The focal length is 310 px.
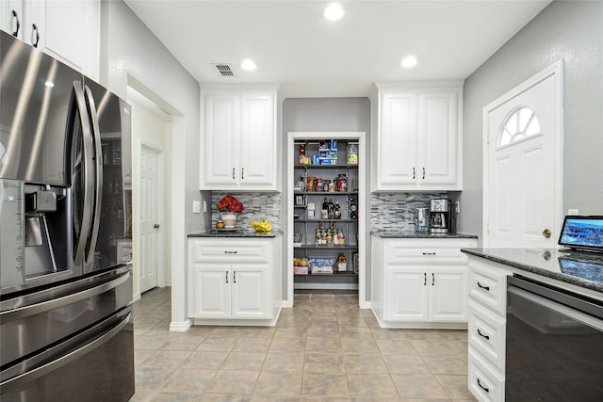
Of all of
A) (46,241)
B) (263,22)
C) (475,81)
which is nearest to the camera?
(46,241)

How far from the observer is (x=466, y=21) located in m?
2.22

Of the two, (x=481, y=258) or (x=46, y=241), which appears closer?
(x=46, y=241)

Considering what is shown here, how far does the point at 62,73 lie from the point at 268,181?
7.42ft

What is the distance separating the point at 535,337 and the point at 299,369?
1.53m

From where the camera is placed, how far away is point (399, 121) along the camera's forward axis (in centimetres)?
328

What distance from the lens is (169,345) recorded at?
8.70 ft

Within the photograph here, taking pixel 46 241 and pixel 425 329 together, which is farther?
pixel 425 329

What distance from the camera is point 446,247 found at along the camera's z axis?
3.00 meters

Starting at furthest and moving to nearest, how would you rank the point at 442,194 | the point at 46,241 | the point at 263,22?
1. the point at 442,194
2. the point at 263,22
3. the point at 46,241

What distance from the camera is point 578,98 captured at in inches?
71.4

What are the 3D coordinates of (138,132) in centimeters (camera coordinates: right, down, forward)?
(-208, -88, 394)

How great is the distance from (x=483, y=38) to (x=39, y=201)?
3016 millimetres

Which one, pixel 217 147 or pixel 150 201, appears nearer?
pixel 217 147

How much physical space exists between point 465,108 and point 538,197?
1.42 meters

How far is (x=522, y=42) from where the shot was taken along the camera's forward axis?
2.31 m

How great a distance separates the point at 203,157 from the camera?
3.37m

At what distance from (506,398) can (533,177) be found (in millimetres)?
1454

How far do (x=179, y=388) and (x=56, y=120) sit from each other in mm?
1754

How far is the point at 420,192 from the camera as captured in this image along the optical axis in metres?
3.66

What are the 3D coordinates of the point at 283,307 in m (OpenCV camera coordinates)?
(-0.22, 1.27, 3.68)

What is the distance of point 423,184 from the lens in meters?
3.29

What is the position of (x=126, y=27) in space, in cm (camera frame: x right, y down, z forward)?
(-117, -116, 206)
